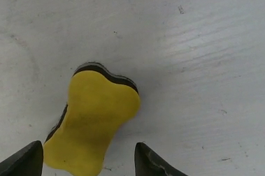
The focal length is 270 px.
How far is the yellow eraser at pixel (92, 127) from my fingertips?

I estimate 16 mm.

